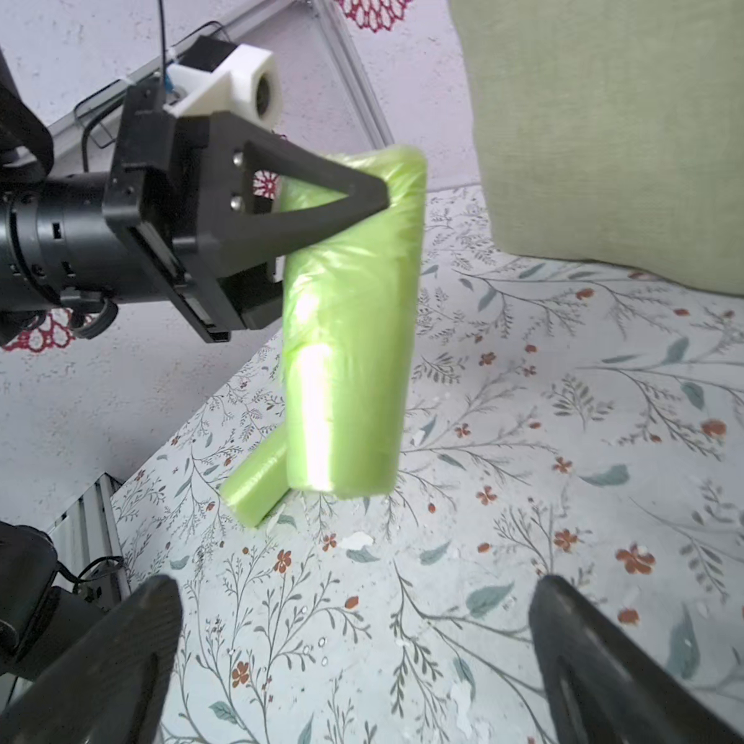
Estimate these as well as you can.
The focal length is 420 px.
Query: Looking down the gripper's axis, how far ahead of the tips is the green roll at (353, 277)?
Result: 11.0 cm
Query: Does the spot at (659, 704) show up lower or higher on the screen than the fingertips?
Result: Lower
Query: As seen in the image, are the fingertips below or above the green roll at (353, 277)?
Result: Below
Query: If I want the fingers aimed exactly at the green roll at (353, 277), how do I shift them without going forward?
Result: Left by 0.2 cm, up by 4.0 cm
